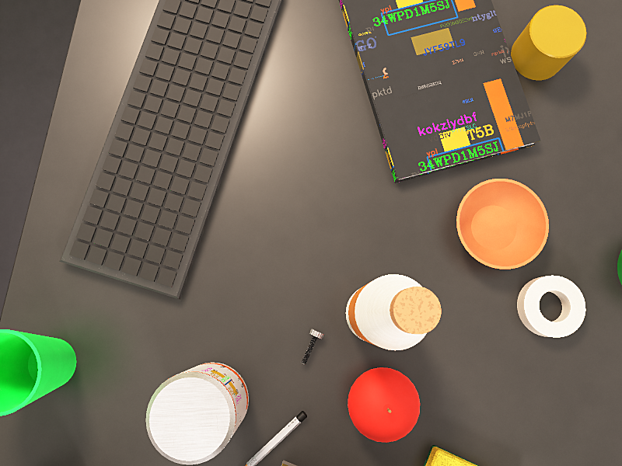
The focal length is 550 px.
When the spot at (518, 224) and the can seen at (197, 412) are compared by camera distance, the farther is the spot at (518, 224).
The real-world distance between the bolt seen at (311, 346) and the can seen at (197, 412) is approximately 0.146 m.
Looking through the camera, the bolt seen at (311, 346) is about 0.561 m away.
